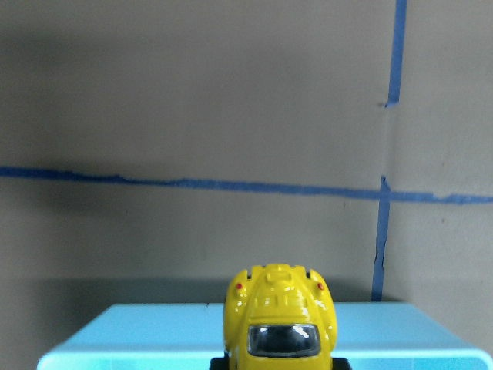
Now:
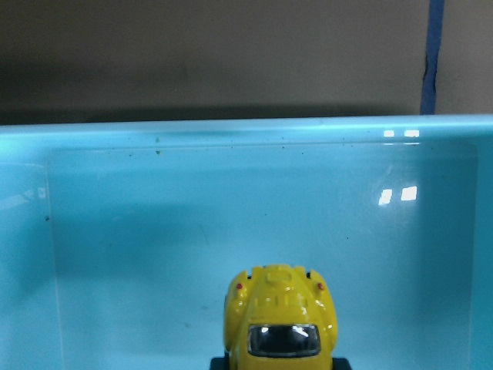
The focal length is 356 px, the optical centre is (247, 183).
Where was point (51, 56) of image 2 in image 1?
[109, 241]
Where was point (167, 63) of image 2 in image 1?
[190, 247]
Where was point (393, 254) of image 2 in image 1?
out of view
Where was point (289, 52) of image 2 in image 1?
[277, 241]
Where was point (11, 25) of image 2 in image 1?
[81, 219]
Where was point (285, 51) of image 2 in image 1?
[274, 240]
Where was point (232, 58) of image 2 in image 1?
[236, 245]
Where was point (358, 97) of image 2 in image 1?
[327, 273]
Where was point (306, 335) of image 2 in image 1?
moved
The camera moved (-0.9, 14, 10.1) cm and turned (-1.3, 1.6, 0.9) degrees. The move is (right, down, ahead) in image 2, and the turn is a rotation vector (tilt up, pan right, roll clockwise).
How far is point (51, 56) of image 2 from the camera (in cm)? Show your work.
In image 1: (109, 241)
Lens distortion: small
Without the rotation = (109, 241) rotated by (1.3, -1.6, -0.9) degrees = (99, 236)
Shift in y = 236 - 56 = 180 px
Pixels from centre = 236 - 183 = 53 px
Depth = (focal length * move down - pixels from centre * move ahead) / shift = (356 * 14 - 53 * 10.1) / 180 = (4984 - 535.3) / 180 = 4448.7 / 180 = 24.7 cm
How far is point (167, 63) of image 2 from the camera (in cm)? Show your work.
In image 1: (190, 247)
Lens distortion: small
Without the rotation = (190, 247) rotated by (1.3, -1.6, -0.9) degrees = (181, 240)
Shift in y = 240 - 63 = 177 px
Pixels from centre = 240 - 183 = 57 px
Depth = (focal length * move down - pixels from centre * move ahead) / shift = (356 * 14 - 57 * 10.1) / 177 = (4984 - 575.7) / 177 = 4408.3 / 177 = 24.9 cm
